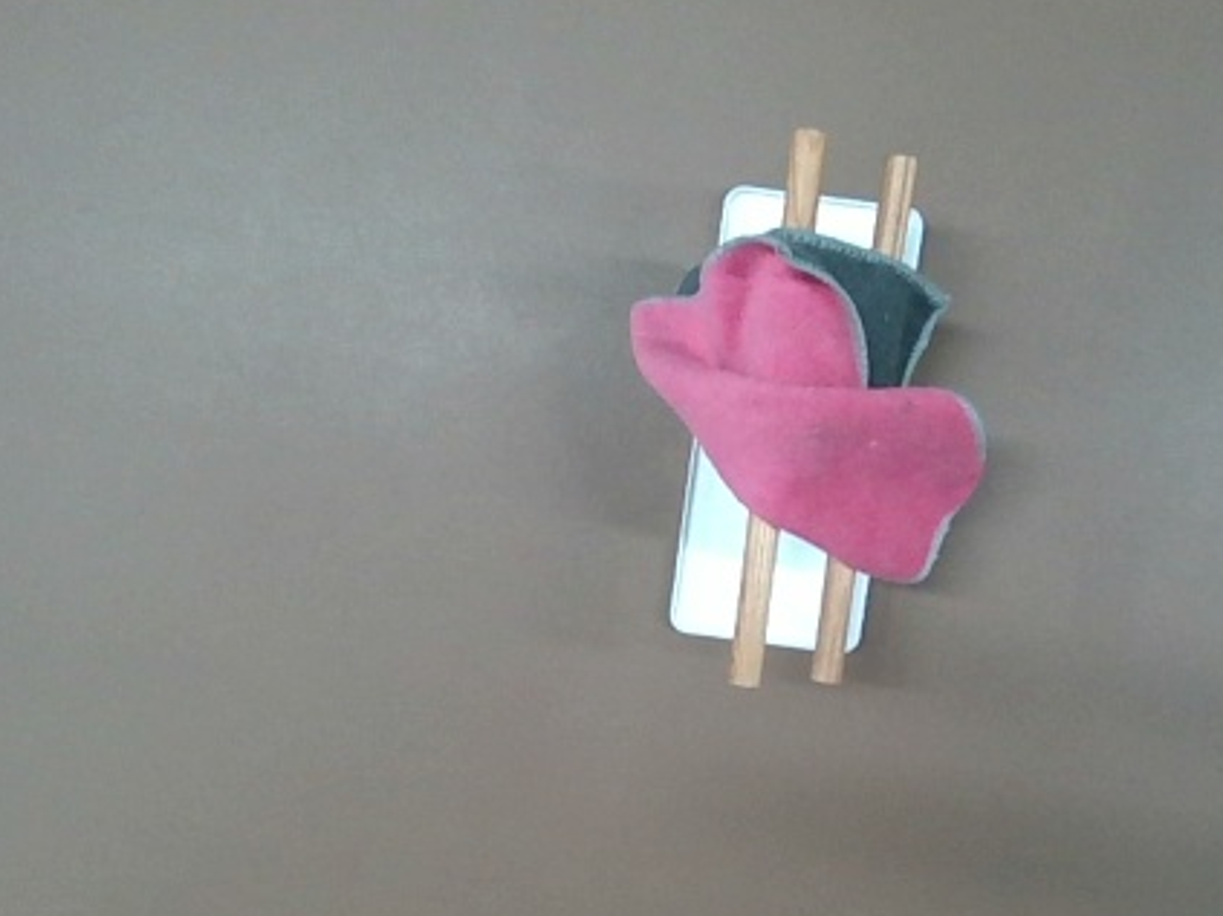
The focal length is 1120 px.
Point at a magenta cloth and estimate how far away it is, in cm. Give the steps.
Position in the image: (860, 469)
Edge pixels: (685, 299), (944, 533)
Size in the image = √((944 - 685)² + (533 - 299)²) = 349 px
Actual size ≈ 16.6 cm
Depth = focal length × actual size / size in the image = 1120 × 16.6 / 349 = 53.3 cm
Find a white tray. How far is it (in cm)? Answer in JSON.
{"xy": [706, 593], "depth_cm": 61.7}
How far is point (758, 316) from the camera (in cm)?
48.5
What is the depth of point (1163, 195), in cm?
59.1
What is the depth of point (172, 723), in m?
0.647
